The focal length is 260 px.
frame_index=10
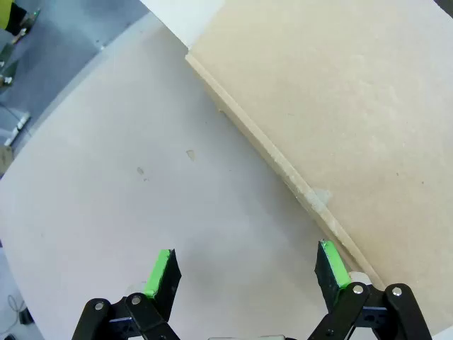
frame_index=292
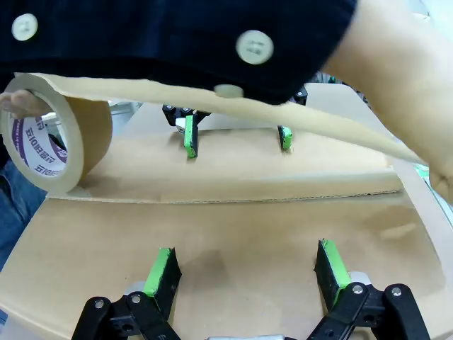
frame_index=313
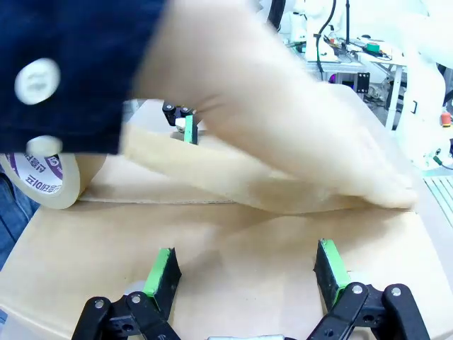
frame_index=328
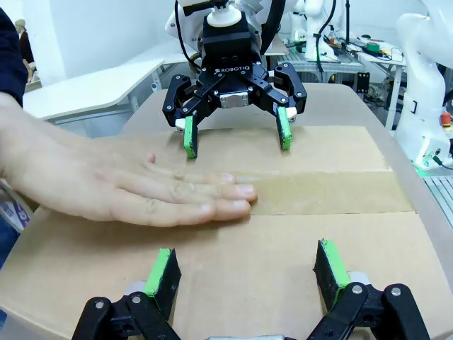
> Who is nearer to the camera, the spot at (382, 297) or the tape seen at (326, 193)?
The spot at (382, 297)
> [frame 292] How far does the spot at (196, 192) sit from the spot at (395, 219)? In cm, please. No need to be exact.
16 cm
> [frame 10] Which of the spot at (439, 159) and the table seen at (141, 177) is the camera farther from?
The table seen at (141, 177)
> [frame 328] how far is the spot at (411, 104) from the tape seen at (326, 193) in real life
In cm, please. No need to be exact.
53 cm
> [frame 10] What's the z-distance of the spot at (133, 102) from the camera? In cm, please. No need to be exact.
28 cm
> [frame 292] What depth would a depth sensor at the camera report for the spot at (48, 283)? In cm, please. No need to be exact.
14 cm
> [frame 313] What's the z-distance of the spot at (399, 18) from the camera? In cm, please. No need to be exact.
46 cm
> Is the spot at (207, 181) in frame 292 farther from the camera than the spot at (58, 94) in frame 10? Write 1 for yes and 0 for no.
0
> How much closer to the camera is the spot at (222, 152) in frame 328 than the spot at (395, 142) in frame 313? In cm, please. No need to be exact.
17 cm
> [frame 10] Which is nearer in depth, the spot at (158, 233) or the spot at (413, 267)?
The spot at (413, 267)
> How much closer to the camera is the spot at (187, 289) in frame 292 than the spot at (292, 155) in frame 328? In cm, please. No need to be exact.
10 cm
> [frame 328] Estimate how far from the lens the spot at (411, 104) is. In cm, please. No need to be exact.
51 cm
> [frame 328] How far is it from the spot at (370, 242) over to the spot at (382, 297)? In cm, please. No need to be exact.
7 cm
